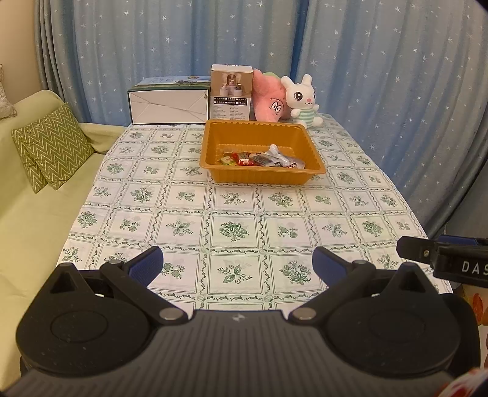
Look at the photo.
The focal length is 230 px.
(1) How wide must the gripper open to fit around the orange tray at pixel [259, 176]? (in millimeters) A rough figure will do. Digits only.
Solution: 271
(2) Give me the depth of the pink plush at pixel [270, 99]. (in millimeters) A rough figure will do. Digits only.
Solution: 707
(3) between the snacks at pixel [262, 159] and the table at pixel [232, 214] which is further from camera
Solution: snacks
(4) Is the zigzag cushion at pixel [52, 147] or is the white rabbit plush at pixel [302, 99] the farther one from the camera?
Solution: zigzag cushion
